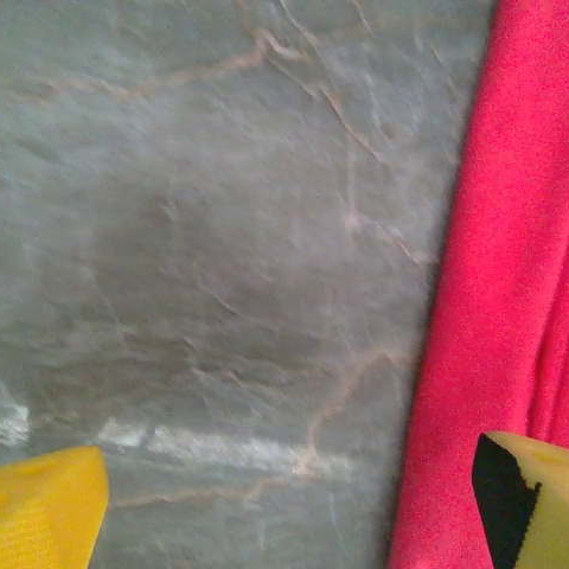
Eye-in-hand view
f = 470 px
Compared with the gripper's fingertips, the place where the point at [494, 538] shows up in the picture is lower.
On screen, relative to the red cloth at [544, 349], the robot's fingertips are lower.
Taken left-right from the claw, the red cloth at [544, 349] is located 8.2 cm right.
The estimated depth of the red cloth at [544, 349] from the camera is 14.8 cm.
